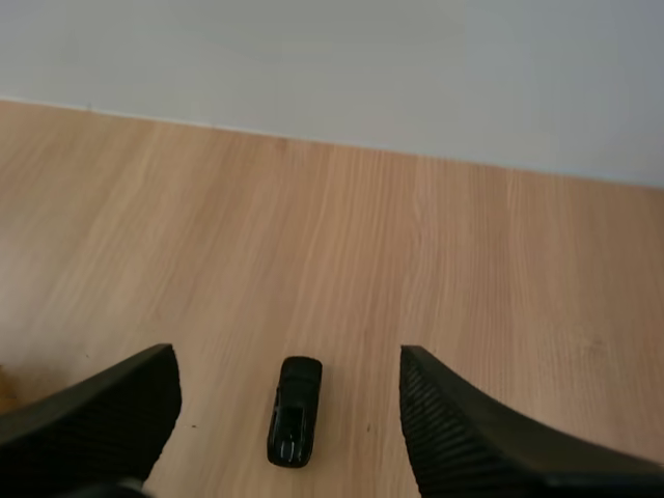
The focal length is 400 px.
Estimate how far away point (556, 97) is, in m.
0.308
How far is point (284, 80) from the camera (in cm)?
33.9
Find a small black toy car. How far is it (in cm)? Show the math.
Position in the image: (296, 404)
Edges: (287, 466), (300, 357)
Size in the image = √((300 - 287)² + (466 - 357)²) = 110 px
Physical size ≈ 6.5 cm
Distance from the camera = focal length × physical size / size in the image = 400 × 6.5 / 110 = 23.6 cm
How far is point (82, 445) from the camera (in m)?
0.074
